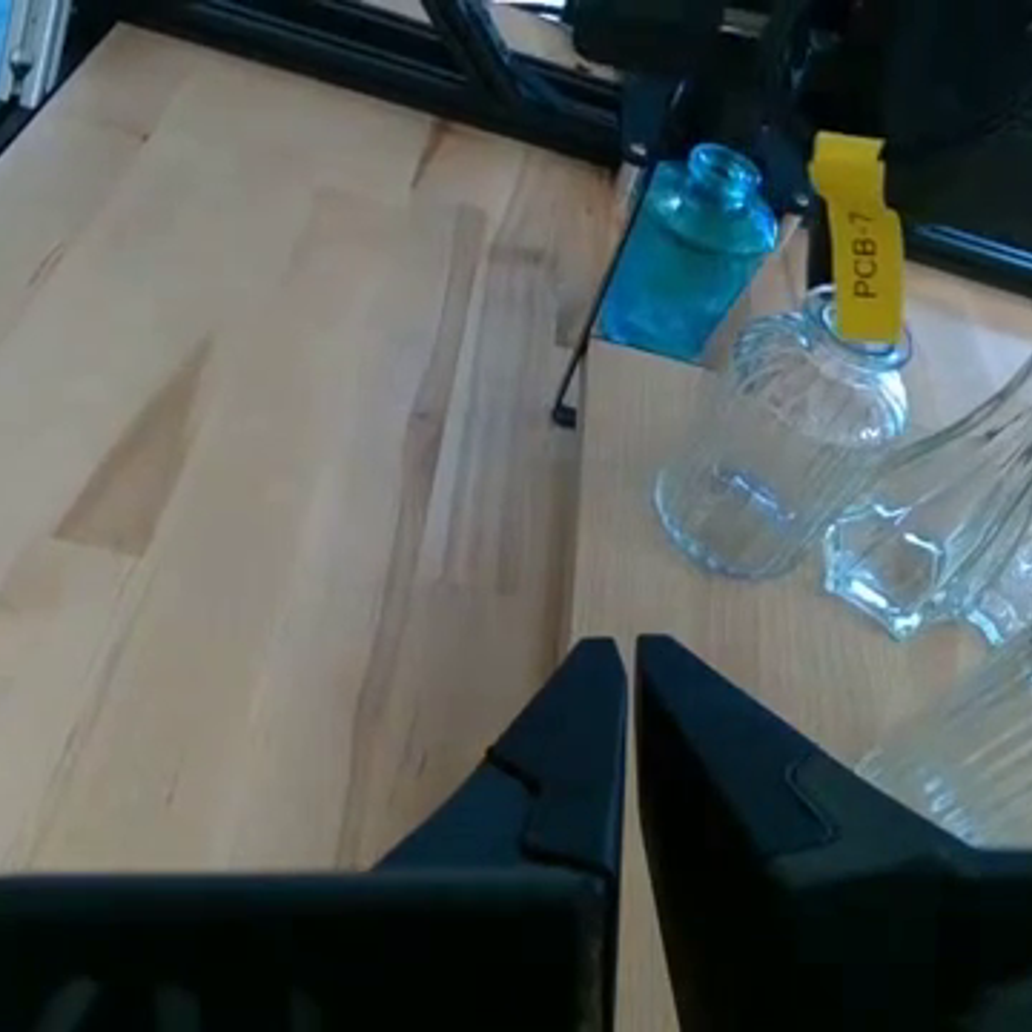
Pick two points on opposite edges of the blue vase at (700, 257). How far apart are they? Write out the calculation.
True size ≈ 6.0 cm
Opposite edges: (630, 227), (749, 279)
Size in the image = √((749 − 630)² + (279 − 227)²) = 130 px
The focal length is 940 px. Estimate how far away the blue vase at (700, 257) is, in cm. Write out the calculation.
Depth = focal length × true size / size in the image = 940 × 6.0 / 130 = 43.4 cm
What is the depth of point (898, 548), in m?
0.357
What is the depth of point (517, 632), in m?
0.349
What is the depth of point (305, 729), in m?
0.303
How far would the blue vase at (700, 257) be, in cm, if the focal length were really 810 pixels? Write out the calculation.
Depth = focal length × true size / size in the image = 810 × 6.0 / 130 = 37.4 cm
